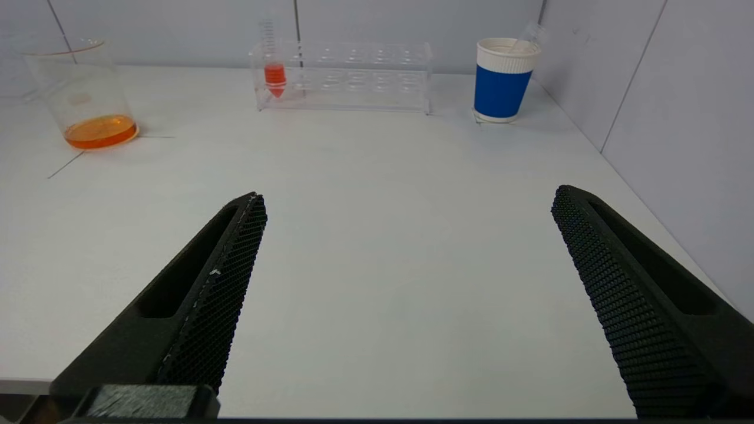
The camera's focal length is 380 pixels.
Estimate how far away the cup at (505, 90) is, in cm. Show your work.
Actual size ≈ 10.8 cm
Endpoints: (504, 121), (509, 38)
Size in pixels = sqrt((509 - 504)^2 + (121 - 38)^2) = 83 px
Distance = focal length * actual size / size in pixels = 380 * 10.8 / 83 = 49.4 cm
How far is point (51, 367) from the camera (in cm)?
22.6
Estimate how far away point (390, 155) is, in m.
0.433
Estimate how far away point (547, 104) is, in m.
0.562
